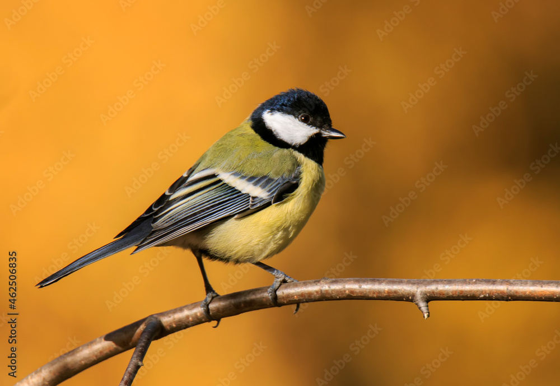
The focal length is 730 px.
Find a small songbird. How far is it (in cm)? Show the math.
Location: (238, 191)
Opposite edges: (39, 285), (330, 126)
Size in the image = √((330 - 39)² + (285 - 126)²) = 332 px
Real size ≈ 13.0 cm
Depth = focal length · real size / size in the image = 730 · 13.0 / 332 = 28.6 cm
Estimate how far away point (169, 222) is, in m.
0.276
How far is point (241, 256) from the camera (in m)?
0.279
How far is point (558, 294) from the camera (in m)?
0.216
